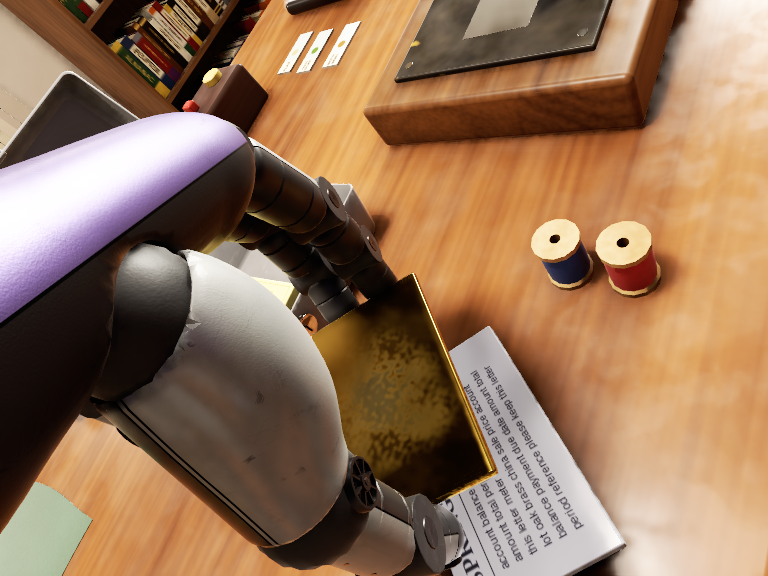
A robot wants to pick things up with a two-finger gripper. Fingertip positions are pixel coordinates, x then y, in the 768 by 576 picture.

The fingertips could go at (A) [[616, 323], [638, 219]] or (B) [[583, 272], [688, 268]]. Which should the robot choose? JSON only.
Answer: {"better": "A", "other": "blocked"}

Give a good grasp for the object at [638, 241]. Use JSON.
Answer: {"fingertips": [[610, 310], [655, 232]]}

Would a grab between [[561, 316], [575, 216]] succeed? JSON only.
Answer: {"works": true}

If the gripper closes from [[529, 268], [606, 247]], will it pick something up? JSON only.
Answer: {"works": true}

